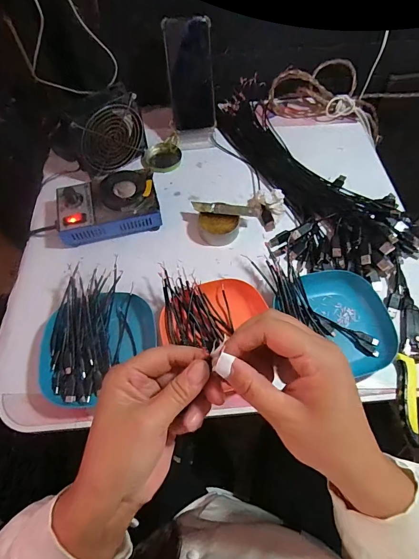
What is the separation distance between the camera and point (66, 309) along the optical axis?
437 millimetres

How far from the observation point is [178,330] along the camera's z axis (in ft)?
1.434

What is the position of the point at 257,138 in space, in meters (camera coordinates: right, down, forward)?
(0.089, -0.261, 0.626)

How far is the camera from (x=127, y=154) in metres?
0.587

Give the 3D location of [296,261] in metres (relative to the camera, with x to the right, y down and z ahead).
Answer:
(0.128, -0.027, 0.496)

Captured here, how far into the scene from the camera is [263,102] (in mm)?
667

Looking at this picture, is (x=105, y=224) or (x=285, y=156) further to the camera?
(x=285, y=156)

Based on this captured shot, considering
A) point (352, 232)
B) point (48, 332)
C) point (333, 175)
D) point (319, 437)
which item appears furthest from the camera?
point (333, 175)

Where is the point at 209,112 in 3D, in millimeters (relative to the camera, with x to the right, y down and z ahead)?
(0, -302, 612)

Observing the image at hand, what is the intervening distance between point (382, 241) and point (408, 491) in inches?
13.02

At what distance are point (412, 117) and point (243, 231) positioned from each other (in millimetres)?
661

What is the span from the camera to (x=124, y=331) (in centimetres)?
44.6

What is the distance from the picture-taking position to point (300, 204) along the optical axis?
54.1 cm

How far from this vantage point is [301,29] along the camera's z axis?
0.616m

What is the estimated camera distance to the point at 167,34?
0.527m

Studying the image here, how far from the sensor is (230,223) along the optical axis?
51.6 centimetres

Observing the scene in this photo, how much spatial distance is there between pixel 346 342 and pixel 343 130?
41.3cm

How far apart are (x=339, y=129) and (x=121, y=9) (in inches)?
16.65

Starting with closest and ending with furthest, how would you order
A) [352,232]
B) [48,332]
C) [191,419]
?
[191,419]
[48,332]
[352,232]

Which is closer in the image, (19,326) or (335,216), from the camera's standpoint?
(19,326)

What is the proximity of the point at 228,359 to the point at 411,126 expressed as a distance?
36.71 inches

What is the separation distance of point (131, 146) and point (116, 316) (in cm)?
31.0

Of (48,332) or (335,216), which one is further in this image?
(335,216)
